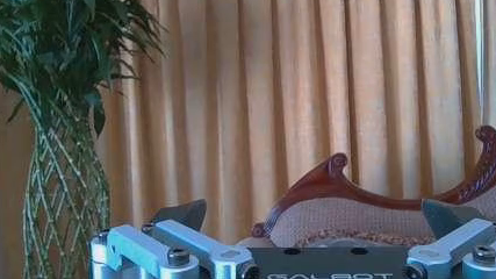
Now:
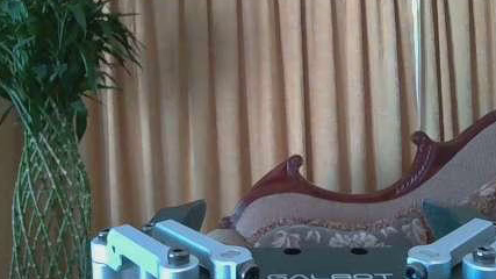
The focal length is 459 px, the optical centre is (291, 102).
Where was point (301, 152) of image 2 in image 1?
[345, 150]
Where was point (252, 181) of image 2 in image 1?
[289, 183]
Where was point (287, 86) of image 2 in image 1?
[328, 73]
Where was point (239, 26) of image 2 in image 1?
[274, 6]
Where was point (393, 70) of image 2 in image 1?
[450, 53]
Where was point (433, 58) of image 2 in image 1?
out of view
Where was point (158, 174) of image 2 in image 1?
[187, 171]
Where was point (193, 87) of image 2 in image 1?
[223, 75]
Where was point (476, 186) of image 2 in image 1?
out of view
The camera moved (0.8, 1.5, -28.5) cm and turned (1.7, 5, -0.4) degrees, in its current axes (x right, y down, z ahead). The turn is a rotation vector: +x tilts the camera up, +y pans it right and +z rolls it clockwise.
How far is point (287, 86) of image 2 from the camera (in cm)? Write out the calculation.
Match in image 1: (328, 73)
Lens distortion: small
Corrected for the turn = (328, 73) rotated by (-1.7, -5, 0.4) degrees = (288, 87)
Parallax in x = 288 - 287 = 1 px, too small to triangulate
Depth ≈ 255.3 cm
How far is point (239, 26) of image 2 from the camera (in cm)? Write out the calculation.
Match in image 1: (274, 6)
Lens distortion: small
Corrected for the turn = (274, 6) rotated by (-1.7, -5, 0.4) degrees = (234, 19)
Parallax in y = 19 - 26 = -7 px, too small to triangulate
Depth ≈ 256.0 cm
